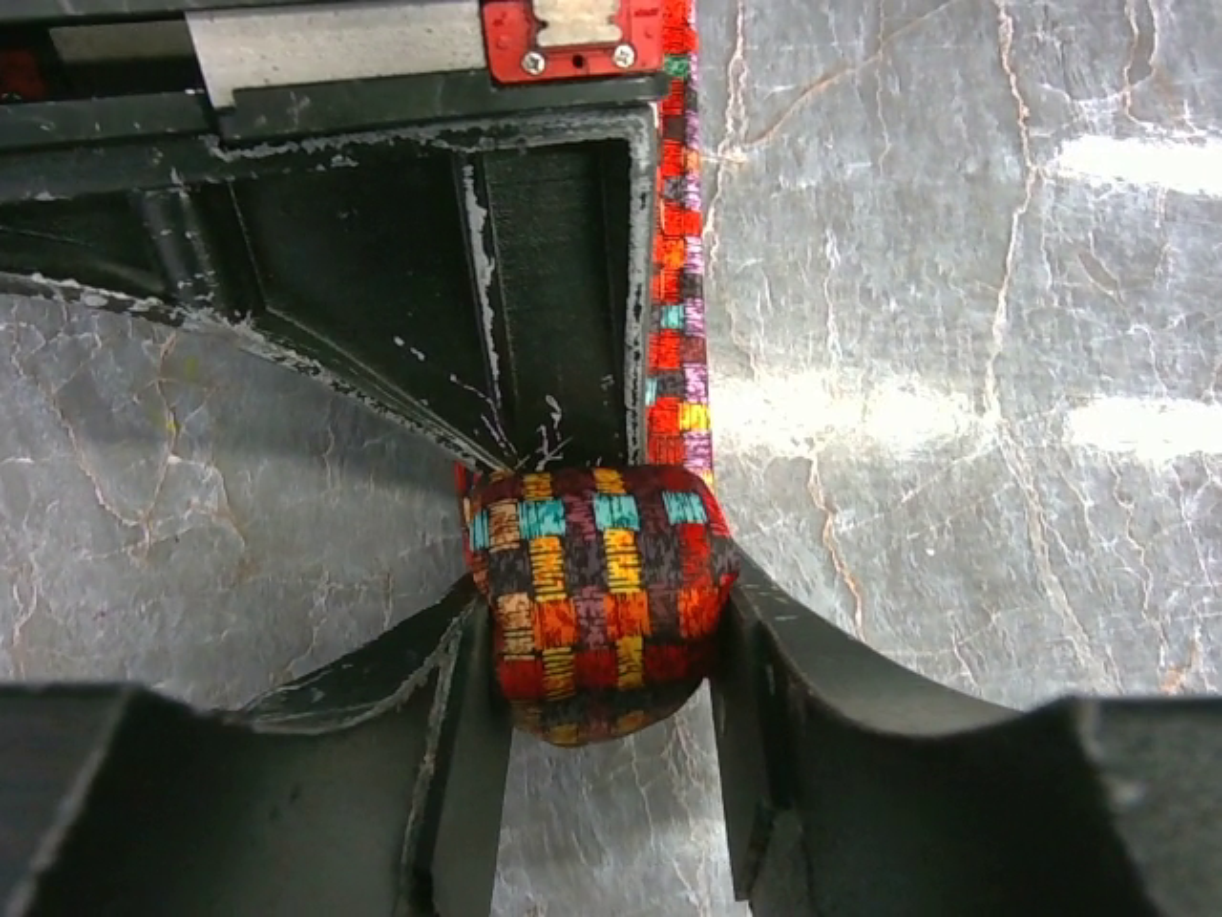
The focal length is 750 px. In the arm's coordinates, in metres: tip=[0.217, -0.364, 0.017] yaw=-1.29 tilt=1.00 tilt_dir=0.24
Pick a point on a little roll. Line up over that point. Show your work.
Little roll: pixel (596, 602)
Spot straight below the gripper: (613, 555)
Gap right in the image ≈ -0.005 m
Gap up in the image ≈ -0.007 m
Image right, in the arm's axes = (cos(yaw), sin(yaw)) = (cos(-1.29), sin(-1.29)) = (0.277, -0.961)
Image up, in the arm's axes = (-sin(yaw), cos(yaw)) = (0.961, 0.277)
Move = gap right × image right + gap up × image up = -0.005 × (0.277, -0.961) + (-0.007) × (0.961, 0.277) = (-0.008, 0.003) m
Goal = tip + move = (0.217, -0.364) + (-0.008, 0.003) = (0.209, -0.361) m
Length of the move = √((-0.008)² + 0.003²) = 0.009 m
Lined up before moving (within 0.02 m)? 0.009 < 0.02, so yes
